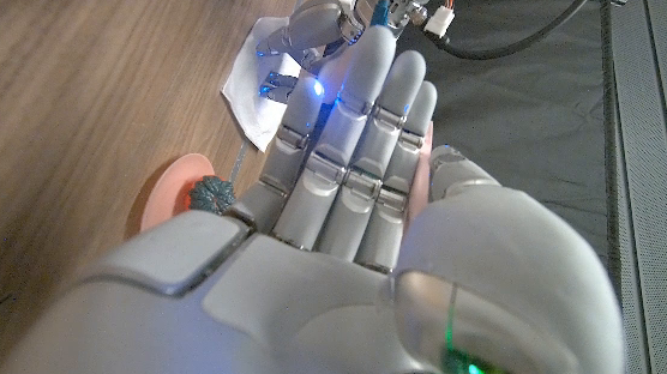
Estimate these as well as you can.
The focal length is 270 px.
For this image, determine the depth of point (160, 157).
219 millimetres.

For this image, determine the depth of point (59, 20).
132 millimetres.

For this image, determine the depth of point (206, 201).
249 millimetres.

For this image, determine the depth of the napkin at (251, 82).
335 millimetres.

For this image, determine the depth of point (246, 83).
325 millimetres.

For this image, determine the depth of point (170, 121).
221 millimetres.

